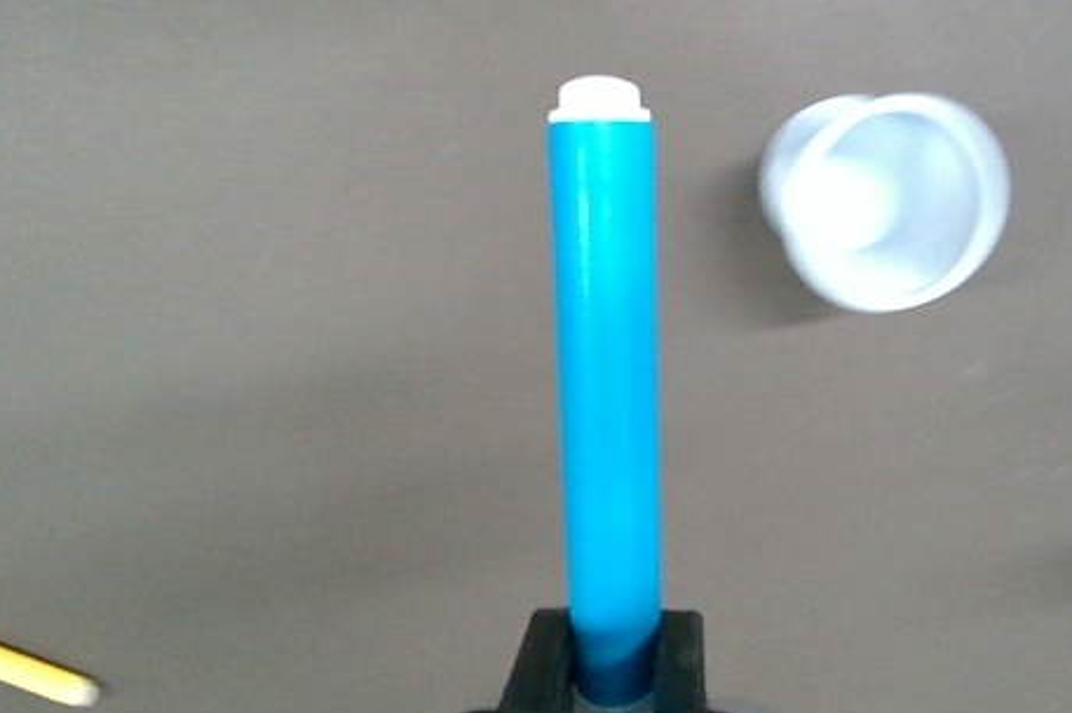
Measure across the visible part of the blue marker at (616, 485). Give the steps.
True span ≈ 1.5 cm
Endpoints: (565, 487), (656, 485)
Apparent span = √((656 − 565)² + (487 − 485)²) = 91 px
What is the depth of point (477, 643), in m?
0.54
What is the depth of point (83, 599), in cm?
51.9
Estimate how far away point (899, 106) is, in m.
0.38
